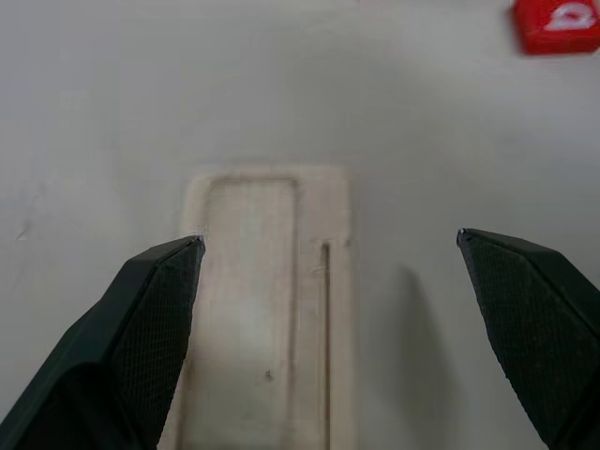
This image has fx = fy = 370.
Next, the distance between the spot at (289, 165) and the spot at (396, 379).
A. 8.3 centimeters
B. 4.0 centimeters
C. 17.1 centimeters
A. 8.3 centimeters

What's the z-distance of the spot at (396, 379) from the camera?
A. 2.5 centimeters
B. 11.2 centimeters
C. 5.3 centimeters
B. 11.2 centimeters

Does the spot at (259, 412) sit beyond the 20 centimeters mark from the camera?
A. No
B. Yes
A. No

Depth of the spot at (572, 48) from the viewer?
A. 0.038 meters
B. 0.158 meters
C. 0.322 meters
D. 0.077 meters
B. 0.158 meters

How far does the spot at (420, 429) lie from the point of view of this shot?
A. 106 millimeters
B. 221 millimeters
A. 106 millimeters

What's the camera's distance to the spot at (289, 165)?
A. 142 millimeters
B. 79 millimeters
A. 142 millimeters

